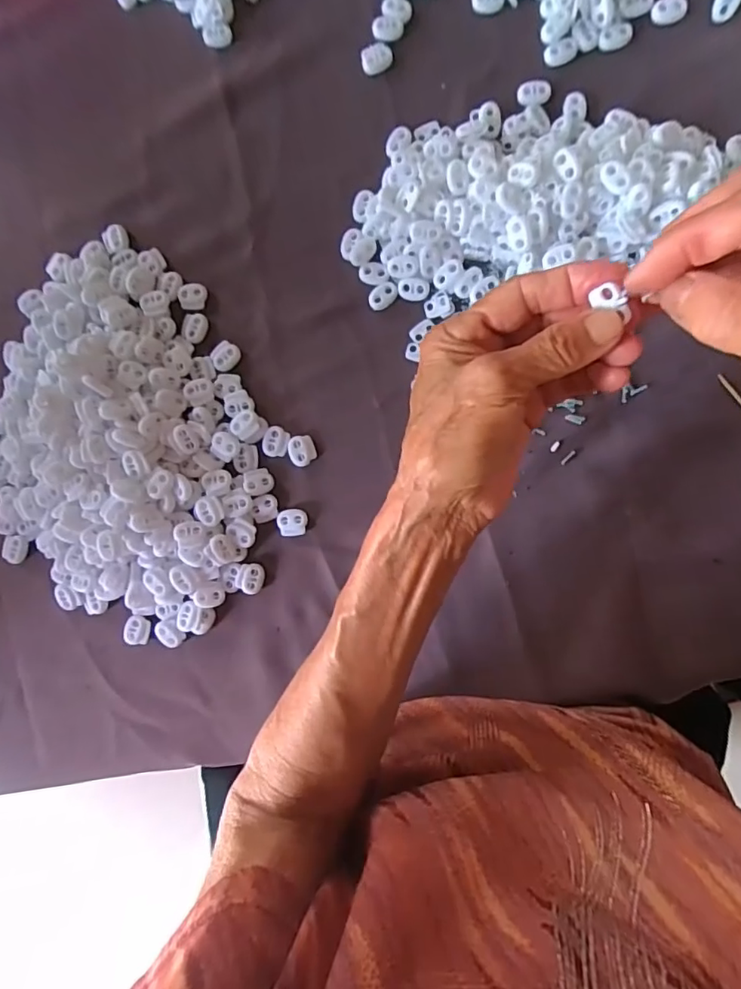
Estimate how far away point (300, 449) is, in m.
0.390
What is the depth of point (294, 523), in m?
0.390
